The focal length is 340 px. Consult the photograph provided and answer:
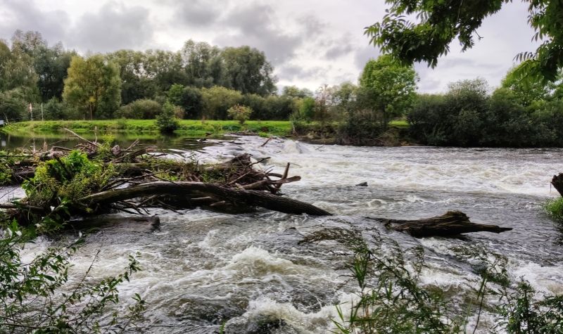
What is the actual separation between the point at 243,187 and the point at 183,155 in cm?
936

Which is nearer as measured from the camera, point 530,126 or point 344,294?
point 344,294

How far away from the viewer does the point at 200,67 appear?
73.9 m

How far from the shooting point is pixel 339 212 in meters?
8.35

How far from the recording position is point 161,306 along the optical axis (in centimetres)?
386

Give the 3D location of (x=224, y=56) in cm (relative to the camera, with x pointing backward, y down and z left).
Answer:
(-7994, -2580, 1323)

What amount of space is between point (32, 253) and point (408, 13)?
279 inches

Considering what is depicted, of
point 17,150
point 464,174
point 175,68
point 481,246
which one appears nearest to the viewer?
point 481,246

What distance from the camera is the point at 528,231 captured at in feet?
24.0

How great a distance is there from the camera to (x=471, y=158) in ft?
68.7

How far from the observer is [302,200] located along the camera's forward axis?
31.8 feet

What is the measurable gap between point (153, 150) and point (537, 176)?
47.7 ft

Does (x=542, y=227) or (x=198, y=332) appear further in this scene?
(x=542, y=227)

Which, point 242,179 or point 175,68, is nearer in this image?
point 242,179

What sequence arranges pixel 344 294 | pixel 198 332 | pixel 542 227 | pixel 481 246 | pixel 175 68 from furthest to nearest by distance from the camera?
pixel 175 68 → pixel 542 227 → pixel 481 246 → pixel 344 294 → pixel 198 332

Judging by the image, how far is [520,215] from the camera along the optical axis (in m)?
8.66

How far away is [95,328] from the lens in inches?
109

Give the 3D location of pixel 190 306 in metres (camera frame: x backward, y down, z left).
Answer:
(-3.90, 1.59, 1.04)

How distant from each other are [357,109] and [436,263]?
3199 centimetres

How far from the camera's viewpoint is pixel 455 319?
3596 mm

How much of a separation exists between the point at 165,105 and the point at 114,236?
122 feet

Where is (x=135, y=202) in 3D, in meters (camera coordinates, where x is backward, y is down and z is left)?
(-7.73, 0.79, 3.30)

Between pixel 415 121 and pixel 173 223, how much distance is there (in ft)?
109
